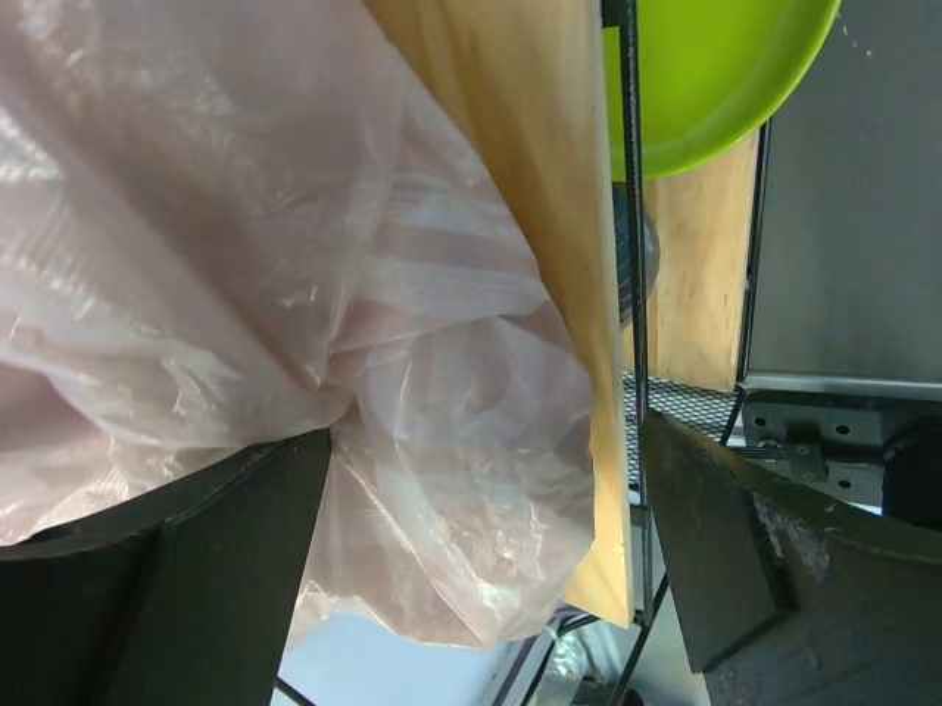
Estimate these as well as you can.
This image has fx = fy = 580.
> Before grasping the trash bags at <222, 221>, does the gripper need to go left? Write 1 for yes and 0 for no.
1
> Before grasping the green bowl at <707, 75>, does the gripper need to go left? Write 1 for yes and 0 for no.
0
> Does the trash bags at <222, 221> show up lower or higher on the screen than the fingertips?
The trash bags at <222, 221> is higher in the image.
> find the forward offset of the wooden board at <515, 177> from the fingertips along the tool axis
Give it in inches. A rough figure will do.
I'd say 1 inch.
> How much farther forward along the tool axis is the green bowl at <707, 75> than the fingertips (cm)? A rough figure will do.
The green bowl at <707, 75>: 14 centimeters.
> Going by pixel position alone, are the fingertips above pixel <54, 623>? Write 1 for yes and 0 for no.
1.
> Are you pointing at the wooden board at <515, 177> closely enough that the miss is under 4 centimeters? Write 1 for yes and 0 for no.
0
